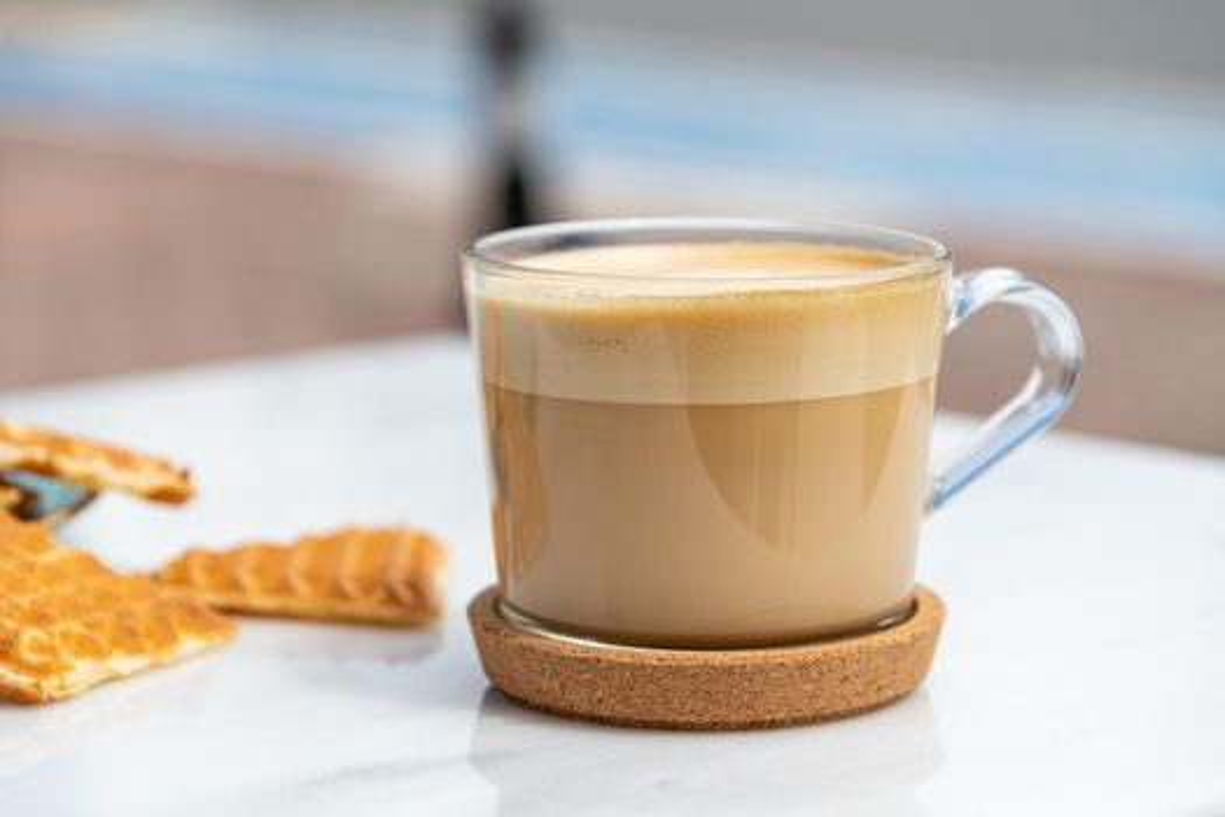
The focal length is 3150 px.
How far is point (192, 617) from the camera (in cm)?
62.7
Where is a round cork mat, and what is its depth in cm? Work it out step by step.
Pixel: (708, 675)
Endpoints: (488, 675), (922, 675)
Span in the image = 922 - 488 = 434 px
Physical span ≈ 7.9 cm
Distance from the camera = focal length * physical span / span in the image = 3150 * 7.9 / 434 = 57.3 cm
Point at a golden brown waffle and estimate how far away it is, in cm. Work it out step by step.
Pixel: (320, 577)
Endpoints: (159, 577), (442, 575)
Span in the image = sqrt((442 - 159)^2 + (577 - 575)^2) = 283 px
Physical span ≈ 5.8 cm
Distance from the camera = focal length * physical span / span in the image = 3150 * 5.8 / 283 = 64.6 cm
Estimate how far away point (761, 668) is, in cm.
56.8
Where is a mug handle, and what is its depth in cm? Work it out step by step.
Pixel: (1034, 390)
Endpoints: (936, 510), (1039, 283)
Span in the image = sqrt((1039 - 936)^2 + (510 - 283)^2) = 249 px
Physical span ≈ 4.8 cm
Distance from the camera = focal length * physical span / span in the image = 3150 * 4.8 / 249 = 60.7 cm
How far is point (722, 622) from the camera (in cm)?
57.4
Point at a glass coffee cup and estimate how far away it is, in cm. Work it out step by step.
Pixel: (726, 421)
Endpoints: (488, 454), (1076, 369)
Span in the image = sqrt((1076 - 488)^2 + (454 - 369)^2) = 594 px
Physical span ≈ 10.8 cm
Distance from the camera = focal length * physical span / span in the image = 3150 * 10.8 / 594 = 57.3 cm
